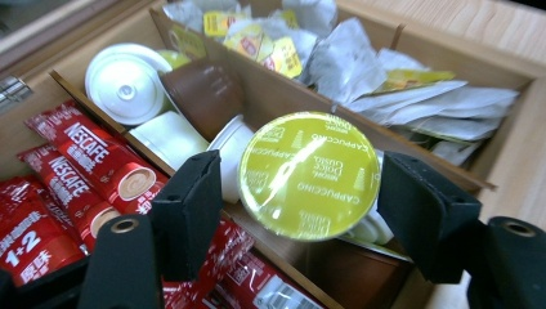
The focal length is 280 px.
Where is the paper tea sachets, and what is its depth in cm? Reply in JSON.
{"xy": [414, 97], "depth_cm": 12.8}
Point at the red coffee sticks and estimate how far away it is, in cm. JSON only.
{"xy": [85, 171], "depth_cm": 12.3}
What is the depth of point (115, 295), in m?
0.041
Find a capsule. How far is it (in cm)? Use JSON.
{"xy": [309, 175], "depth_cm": 10.3}
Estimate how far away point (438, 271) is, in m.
0.065
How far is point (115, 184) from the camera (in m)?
0.112
